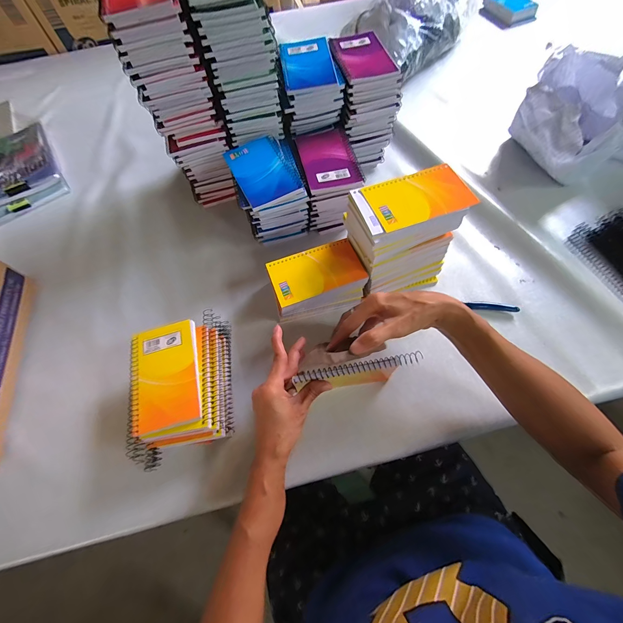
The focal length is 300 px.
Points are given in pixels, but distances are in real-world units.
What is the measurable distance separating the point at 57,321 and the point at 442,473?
26.79 inches

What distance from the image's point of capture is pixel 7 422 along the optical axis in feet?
1.331

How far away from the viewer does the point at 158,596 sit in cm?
102.2

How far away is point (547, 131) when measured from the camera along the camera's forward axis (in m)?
0.502

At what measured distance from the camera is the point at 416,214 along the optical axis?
0.368 m

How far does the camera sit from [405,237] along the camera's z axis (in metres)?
0.377

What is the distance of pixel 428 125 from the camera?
1010mm

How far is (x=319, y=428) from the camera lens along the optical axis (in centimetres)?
39.8

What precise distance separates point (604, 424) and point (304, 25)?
1.198 meters

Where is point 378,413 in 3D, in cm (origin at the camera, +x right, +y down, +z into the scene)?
(9.0, 13.8, 40.1)

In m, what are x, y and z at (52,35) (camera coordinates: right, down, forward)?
(-0.769, -0.819, 0.878)

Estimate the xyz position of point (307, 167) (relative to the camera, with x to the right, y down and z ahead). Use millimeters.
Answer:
(-6, -221, 455)

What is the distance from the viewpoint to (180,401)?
0.358 metres

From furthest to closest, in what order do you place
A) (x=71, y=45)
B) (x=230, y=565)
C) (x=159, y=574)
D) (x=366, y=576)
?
1. (x=159, y=574)
2. (x=71, y=45)
3. (x=366, y=576)
4. (x=230, y=565)

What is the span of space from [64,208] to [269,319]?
506 millimetres

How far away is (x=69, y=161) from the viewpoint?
674mm

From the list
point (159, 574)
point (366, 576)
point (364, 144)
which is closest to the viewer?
point (366, 576)

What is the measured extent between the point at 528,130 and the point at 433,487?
65.6cm

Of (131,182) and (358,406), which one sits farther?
(131,182)

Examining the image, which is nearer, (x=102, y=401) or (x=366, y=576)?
(x=366, y=576)

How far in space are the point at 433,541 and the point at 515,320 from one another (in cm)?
33.3

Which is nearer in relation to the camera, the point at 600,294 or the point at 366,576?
the point at 366,576

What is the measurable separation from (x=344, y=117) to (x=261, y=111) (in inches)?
5.87
